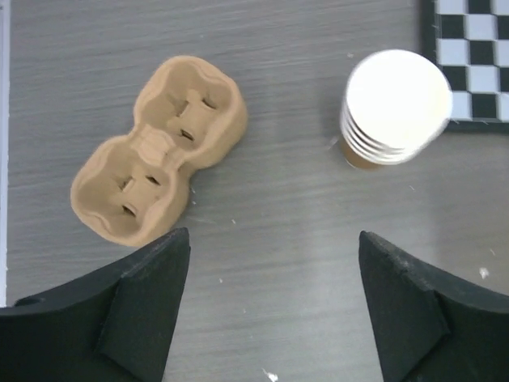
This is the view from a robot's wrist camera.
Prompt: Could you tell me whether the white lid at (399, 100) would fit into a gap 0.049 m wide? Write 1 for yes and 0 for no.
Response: 0

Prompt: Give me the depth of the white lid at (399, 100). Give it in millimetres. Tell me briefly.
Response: The distance between the lens and the white lid at (399, 100) is 308 mm.

